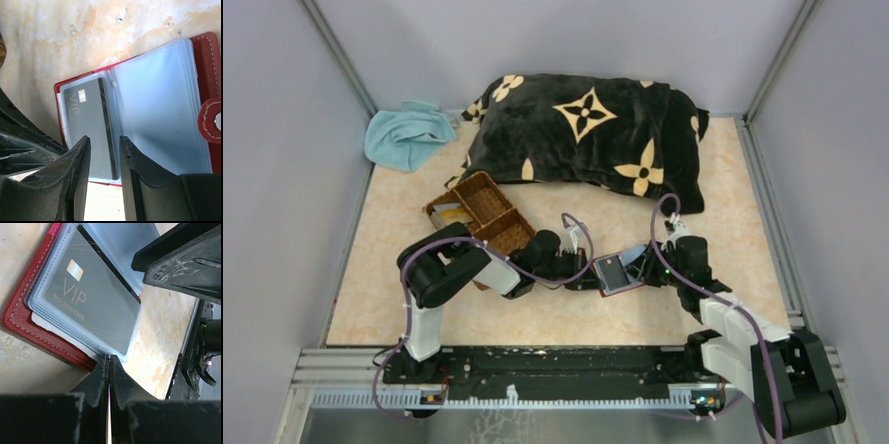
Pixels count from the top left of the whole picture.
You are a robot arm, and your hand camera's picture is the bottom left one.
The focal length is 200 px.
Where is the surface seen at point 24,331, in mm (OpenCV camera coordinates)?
(-44, -1, 100)

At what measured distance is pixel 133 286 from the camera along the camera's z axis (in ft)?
0.558

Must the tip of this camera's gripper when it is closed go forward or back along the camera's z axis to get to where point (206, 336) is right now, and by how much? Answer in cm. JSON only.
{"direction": "forward", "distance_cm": 18.7}

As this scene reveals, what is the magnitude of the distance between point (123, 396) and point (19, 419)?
0.049 metres

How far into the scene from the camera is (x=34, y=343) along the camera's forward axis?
0.351ft

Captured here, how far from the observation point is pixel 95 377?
9.8cm

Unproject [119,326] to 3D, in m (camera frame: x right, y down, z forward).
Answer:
(0.007, -0.006, 0.154)

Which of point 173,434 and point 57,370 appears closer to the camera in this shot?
point 173,434

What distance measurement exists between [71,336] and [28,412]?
91 mm

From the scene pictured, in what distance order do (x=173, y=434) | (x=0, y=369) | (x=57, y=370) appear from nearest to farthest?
1. (x=173, y=434)
2. (x=0, y=369)
3. (x=57, y=370)

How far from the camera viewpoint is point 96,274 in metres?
0.134

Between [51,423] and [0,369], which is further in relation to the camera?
[0,369]

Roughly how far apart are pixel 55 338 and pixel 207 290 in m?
0.115

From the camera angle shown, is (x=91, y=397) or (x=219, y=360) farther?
(x=219, y=360)

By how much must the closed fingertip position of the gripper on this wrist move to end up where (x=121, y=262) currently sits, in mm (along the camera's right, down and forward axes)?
(9, -75, 6)

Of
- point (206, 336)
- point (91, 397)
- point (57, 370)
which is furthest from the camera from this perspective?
point (206, 336)

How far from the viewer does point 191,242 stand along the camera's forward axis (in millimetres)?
126

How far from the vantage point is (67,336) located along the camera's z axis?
0.392 ft

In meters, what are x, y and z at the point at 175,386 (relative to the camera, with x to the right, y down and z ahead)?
(0.091, 0.074, 0.281)

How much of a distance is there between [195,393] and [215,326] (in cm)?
11.8

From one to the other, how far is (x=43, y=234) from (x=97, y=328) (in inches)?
2.53

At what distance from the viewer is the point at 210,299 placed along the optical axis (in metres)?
0.147

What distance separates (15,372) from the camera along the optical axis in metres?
0.101

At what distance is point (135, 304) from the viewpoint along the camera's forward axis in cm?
17.1

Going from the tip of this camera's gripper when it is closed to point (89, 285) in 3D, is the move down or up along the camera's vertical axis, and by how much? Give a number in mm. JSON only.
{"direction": "up", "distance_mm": 50}

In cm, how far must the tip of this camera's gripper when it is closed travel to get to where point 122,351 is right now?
1.5

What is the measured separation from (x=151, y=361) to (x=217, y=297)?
0.103m
